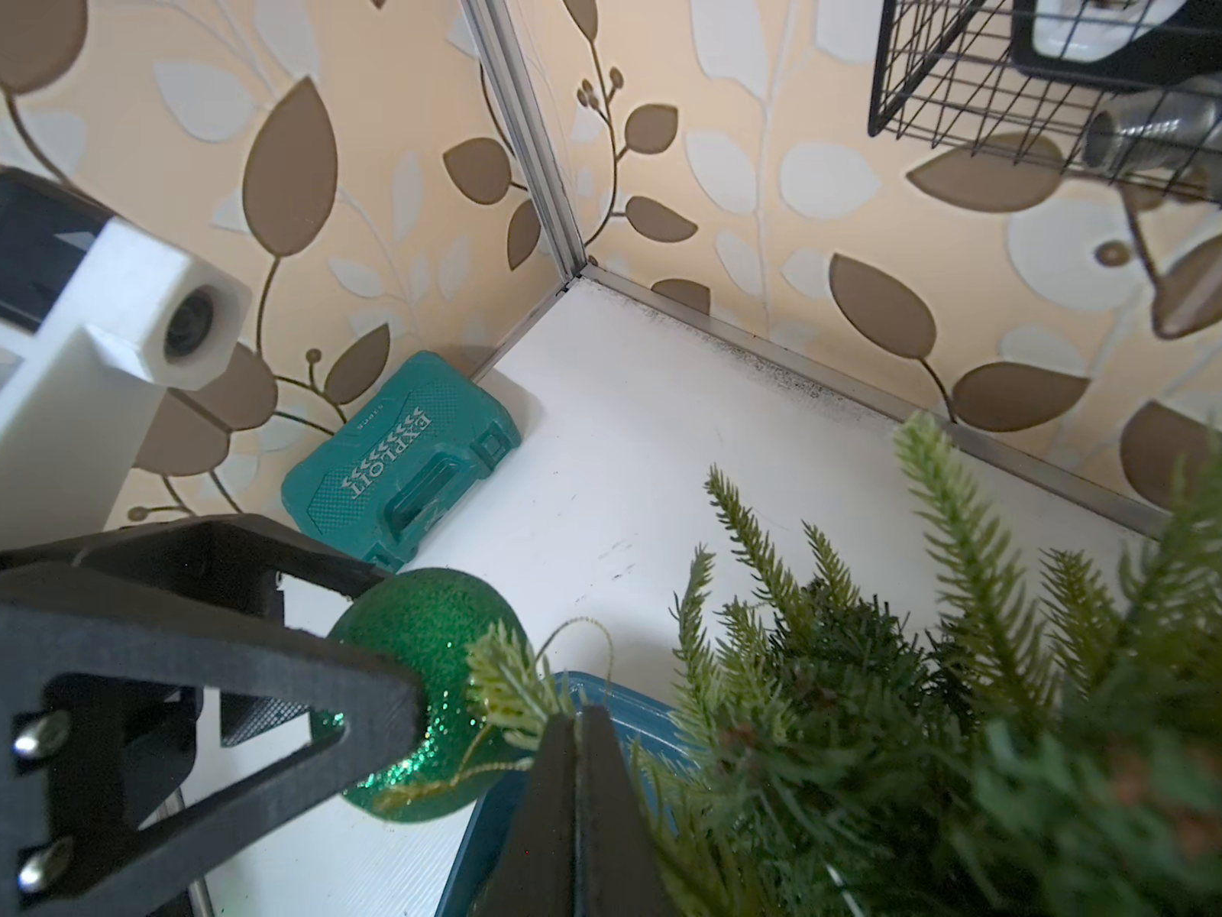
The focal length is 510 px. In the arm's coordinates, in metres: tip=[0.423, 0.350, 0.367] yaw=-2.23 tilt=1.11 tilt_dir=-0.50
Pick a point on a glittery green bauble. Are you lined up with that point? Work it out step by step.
Glittery green bauble: pixel (419, 616)
Where the gripper would land if it went straight down: (714, 824)
Offset right in the picture ≈ -0.039 m
Offset up in the picture ≈ 0.027 m
Picture right, in the arm's axes = (cos(yaw), sin(yaw)) = (cos(-2.23), sin(-2.23)) = (-0.612, -0.790)
Picture up, in the arm's axes = (-sin(yaw), cos(yaw)) = (0.790, -0.612)
Move = offset right · picture right + offset up · picture up = -0.039 · (-0.612, -0.790) + 0.027 · (0.790, -0.612) = (0.045, 0.014) m
Goal = tip + move = (0.423, 0.350) + (0.045, 0.014) = (0.468, 0.364) m
Length of the move = √(0.045² + 0.014²) = 0.047 m
Lined up (within 0.02 m)? 0.047 ≥ 0.02, so no
